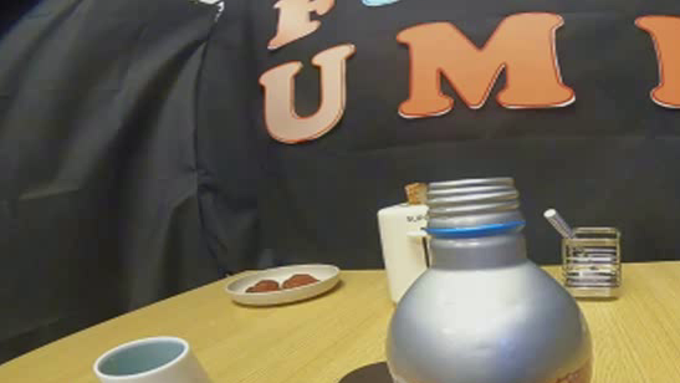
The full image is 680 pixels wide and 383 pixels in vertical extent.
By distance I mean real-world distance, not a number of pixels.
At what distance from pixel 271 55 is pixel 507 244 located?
1.06m

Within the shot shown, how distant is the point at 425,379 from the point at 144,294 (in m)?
1.07

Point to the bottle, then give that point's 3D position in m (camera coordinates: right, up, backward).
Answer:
[490, 359], at (0.037, -0.049, -0.090)

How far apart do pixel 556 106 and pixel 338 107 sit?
47.4 centimetres

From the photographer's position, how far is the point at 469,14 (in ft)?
2.53

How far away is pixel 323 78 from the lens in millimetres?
952

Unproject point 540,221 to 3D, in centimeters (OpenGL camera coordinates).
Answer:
(38.3, -6.1, -71.5)

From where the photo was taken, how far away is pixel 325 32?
95.1cm

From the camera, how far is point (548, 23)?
689mm

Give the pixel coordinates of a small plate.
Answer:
[281, 284]

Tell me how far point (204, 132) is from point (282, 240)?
413 mm

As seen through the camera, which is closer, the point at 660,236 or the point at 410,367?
the point at 410,367

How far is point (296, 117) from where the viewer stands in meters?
0.99

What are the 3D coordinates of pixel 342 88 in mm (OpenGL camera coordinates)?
(-9, 271, -925)

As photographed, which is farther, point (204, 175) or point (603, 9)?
point (204, 175)

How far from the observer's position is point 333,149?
94.2 cm

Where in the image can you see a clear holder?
[591, 263]

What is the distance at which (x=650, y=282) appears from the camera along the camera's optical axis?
0.45 meters

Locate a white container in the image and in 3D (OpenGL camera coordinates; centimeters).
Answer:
(400, 249), at (7.7, -8.4, -51.0)

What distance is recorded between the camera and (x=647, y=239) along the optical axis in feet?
1.99

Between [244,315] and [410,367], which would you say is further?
[244,315]
